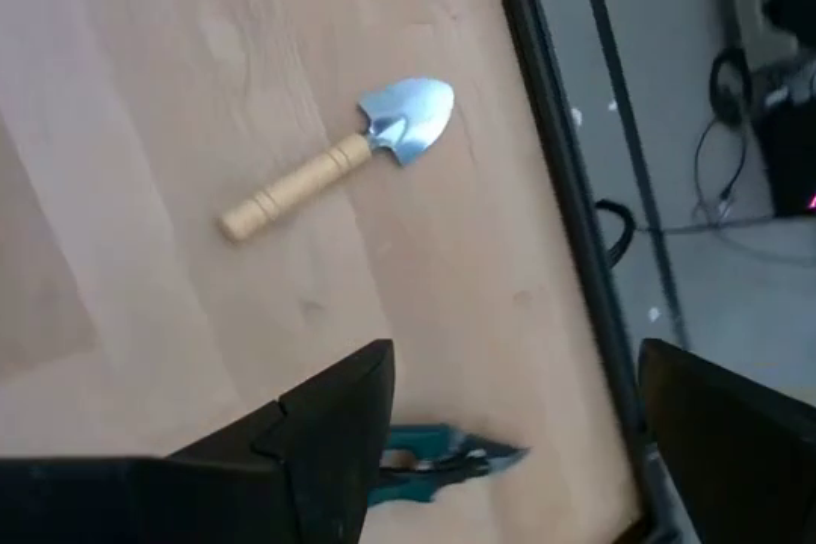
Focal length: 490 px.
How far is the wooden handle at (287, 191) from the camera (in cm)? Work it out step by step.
Real span ≈ 9.7 cm
Edges: (225, 232), (366, 141)
Span in the image = sqrt((366 - 225)^2 + (232 - 141)^2) = 168 px
Depth = focal length * real span / span in the image = 490 * 9.7 / 168 = 28.3 cm
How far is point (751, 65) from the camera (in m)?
2.002
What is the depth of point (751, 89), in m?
2.046
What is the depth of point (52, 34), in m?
0.228
